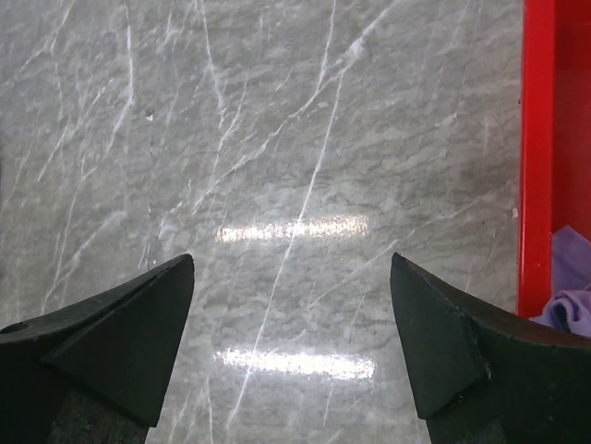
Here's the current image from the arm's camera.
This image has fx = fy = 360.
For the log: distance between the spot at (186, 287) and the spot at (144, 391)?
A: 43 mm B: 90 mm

A

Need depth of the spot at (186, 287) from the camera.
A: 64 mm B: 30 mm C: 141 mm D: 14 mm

C

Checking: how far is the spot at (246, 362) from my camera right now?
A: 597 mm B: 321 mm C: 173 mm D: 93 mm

B

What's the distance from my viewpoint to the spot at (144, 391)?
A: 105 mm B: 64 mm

A

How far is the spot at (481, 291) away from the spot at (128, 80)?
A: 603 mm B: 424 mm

B

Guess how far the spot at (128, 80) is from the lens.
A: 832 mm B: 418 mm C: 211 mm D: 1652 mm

B

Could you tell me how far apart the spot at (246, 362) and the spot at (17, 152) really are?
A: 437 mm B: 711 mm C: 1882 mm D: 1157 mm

A

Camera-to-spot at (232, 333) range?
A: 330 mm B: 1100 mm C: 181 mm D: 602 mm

A

